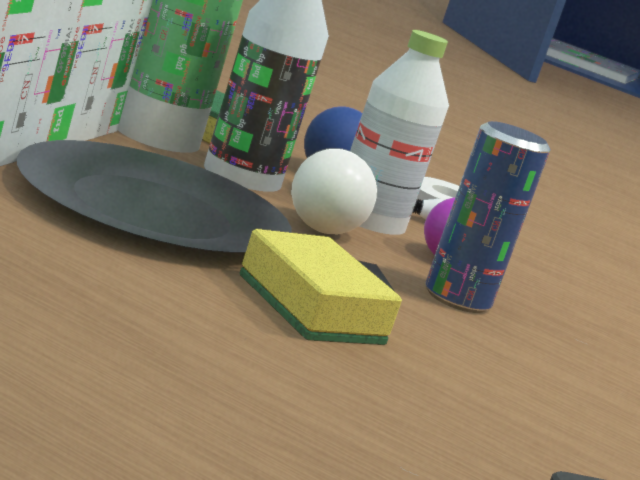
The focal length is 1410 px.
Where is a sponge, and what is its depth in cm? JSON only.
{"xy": [319, 288], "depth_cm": 87.9}
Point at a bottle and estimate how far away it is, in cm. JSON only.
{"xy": [402, 130], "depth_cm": 113.2}
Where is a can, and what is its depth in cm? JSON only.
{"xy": [487, 216], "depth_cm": 100.9}
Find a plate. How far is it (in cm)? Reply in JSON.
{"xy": [149, 194], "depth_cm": 105.3}
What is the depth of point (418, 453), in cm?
77.8
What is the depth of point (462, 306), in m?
1.029
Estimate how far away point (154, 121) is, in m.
1.186
